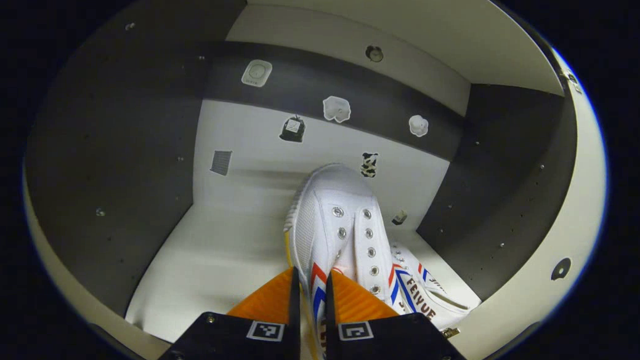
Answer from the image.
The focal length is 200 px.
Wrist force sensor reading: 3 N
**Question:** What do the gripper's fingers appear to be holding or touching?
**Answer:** They appear to be holding a white sneaker.

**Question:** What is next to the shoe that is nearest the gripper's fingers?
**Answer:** Another white shoe with red and blue stripes is next to it.

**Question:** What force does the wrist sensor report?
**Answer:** 3 N

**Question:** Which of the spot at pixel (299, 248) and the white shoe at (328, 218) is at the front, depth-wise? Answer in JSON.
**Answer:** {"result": "spot at pixel (299, 248)"}

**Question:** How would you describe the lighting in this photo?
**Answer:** Fairly dim, with dark corners

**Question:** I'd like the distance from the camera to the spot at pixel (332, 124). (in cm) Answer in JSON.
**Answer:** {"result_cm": 26.5}

